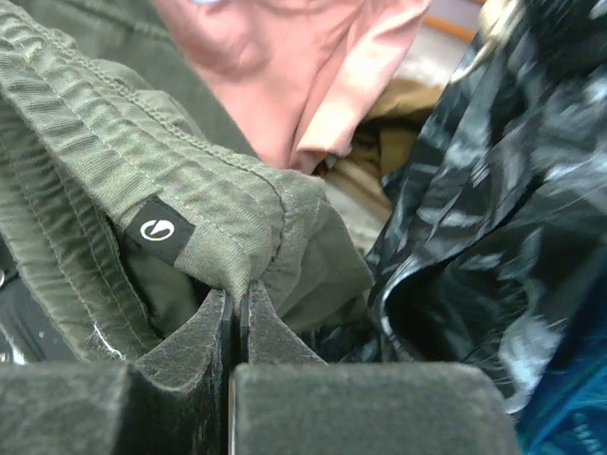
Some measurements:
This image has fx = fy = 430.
the surface at x=18, y=226 ↔ the surface at x=556, y=284 distance: 20 centimetres.
proximity winner the small black tag at x=161, y=229 vs the surface at x=445, y=196: The small black tag at x=161, y=229.
viewer distance to the surface at x=6, y=198: 17 centimetres.
